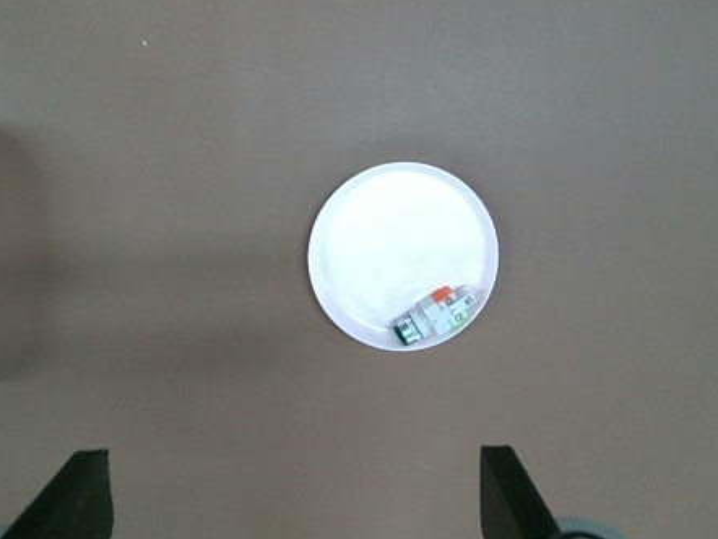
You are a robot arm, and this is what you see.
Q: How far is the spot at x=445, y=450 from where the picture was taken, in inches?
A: 26 in
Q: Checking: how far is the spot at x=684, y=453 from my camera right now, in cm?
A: 68 cm
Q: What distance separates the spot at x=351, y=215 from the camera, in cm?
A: 61 cm
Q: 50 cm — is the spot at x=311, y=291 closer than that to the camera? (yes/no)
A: no
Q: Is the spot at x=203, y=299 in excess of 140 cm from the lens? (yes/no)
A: no
